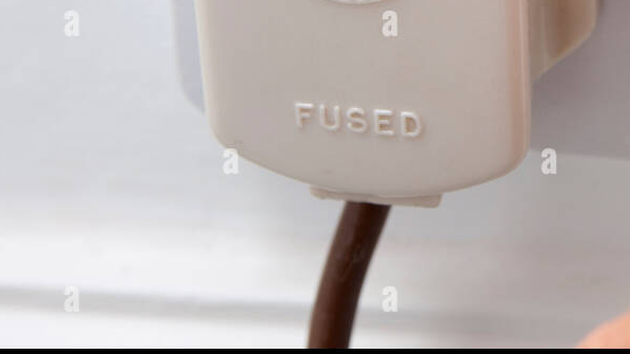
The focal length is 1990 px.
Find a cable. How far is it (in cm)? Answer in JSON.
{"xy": [345, 273], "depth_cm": 27.3}
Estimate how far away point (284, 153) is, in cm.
24.8
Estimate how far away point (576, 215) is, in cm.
28.4
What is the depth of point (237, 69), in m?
0.243
